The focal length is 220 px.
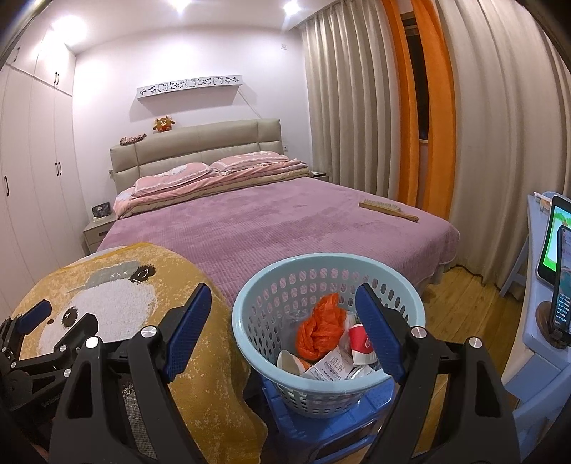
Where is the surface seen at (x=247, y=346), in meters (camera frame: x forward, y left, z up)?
(0.225, 0.043, -0.130)

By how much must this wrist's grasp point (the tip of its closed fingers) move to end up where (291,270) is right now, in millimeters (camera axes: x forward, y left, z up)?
(260, -11, -31)

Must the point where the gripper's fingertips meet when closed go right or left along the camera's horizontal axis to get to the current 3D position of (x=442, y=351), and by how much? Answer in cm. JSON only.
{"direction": "right", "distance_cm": 6.4}

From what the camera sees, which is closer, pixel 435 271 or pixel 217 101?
pixel 435 271

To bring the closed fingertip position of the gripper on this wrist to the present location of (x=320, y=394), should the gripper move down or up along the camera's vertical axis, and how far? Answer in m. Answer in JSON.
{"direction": "down", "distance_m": 0.122}

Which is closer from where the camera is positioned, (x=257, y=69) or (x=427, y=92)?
(x=427, y=92)

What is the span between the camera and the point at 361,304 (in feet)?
0.365

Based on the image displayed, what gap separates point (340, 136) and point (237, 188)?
4.114 feet

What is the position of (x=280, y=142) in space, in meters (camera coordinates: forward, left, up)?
(2.431, 0.055, 1.054)

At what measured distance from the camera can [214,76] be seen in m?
1.870

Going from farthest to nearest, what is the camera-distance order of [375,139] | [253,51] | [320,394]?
[253,51], [375,139], [320,394]

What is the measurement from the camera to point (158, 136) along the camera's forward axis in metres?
1.786

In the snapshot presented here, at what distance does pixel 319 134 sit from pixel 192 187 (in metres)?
1.711

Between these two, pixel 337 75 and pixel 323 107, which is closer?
pixel 337 75

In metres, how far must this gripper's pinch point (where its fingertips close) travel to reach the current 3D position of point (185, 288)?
0.223

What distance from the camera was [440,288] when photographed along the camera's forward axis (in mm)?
1156

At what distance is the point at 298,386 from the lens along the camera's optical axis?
0.575 feet

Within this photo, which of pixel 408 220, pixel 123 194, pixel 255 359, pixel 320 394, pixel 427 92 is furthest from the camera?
pixel 123 194

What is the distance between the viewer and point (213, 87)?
1.987 m

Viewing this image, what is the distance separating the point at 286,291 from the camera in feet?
1.280

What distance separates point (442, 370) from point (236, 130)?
244.5 centimetres

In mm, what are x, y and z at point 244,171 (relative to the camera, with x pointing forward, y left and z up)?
(1735, 331, 500)

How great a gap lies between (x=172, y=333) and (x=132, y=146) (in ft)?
7.610

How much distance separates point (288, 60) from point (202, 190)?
7.048 feet

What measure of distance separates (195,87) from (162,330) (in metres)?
2.524

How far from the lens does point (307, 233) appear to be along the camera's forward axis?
0.878m

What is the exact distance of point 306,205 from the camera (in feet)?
3.944
